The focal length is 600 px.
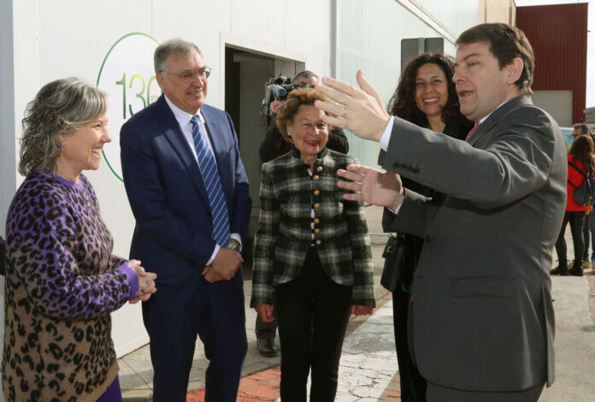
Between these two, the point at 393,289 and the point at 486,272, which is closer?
the point at 486,272

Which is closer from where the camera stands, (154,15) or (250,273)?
(154,15)

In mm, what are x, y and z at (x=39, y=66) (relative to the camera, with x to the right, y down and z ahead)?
(-1699, -888, 3986)

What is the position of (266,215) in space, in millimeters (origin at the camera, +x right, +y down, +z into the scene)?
(-173, 83, 3346)

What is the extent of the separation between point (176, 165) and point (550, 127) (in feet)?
5.90

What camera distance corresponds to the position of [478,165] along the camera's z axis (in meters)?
1.58

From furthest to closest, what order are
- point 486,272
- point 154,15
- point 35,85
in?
point 154,15 > point 35,85 > point 486,272

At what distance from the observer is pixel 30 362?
2100 millimetres

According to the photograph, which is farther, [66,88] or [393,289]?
[393,289]

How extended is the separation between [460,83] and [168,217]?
59.6 inches

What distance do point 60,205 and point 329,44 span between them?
767 centimetres

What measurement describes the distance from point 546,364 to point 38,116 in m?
1.98

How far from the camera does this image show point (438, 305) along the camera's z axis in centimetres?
205

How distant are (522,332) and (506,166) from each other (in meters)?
0.62

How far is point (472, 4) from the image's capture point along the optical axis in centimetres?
2495

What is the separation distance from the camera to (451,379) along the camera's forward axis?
6.56 ft

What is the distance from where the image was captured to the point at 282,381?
329cm

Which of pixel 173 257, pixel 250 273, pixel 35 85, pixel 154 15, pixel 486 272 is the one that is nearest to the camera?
pixel 486 272

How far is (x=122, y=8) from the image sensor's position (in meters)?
4.73

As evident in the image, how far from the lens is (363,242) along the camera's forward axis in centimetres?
334

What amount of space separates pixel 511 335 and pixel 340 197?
153 cm

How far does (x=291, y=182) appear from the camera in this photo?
3.33 metres

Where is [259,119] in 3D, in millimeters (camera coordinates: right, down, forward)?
(-574, -1232, 9125)
